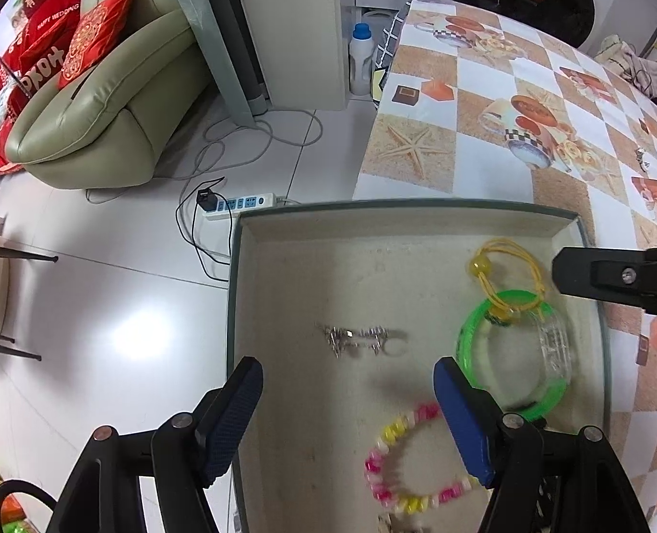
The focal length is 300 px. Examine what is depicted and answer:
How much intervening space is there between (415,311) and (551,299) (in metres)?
0.098

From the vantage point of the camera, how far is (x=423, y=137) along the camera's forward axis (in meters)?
0.202

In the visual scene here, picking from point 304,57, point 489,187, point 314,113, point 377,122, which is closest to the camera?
point 489,187

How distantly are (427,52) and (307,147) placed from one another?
2.307 feet

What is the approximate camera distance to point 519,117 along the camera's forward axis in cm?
20.7

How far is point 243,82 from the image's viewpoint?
30.79 inches

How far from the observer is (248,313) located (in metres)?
0.156

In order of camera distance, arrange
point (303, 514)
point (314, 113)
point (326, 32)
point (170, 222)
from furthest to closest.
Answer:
point (314, 113)
point (170, 222)
point (326, 32)
point (303, 514)

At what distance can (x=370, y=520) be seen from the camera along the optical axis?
0.121 meters

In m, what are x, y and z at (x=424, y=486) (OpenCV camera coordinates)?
(0.052, 0.123, 0.125)

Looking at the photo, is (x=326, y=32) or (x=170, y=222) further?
(x=170, y=222)

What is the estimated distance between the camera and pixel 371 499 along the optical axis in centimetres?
12.6

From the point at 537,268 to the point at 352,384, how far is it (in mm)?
134

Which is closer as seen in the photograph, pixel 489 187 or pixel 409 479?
pixel 409 479

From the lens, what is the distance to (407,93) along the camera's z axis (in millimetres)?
219

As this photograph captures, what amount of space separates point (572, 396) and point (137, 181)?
1035mm

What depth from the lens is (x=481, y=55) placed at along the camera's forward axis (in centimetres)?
23.7

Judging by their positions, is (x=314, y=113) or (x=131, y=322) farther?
(x=314, y=113)

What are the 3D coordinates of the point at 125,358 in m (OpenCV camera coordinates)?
(-0.651, 0.278, 0.746)

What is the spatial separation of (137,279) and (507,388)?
3.270ft

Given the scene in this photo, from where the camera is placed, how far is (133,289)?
2.660ft

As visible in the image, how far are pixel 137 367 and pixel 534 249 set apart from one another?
981 millimetres

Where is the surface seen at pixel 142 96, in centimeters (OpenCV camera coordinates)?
(-46.6, -42.8, 53.8)
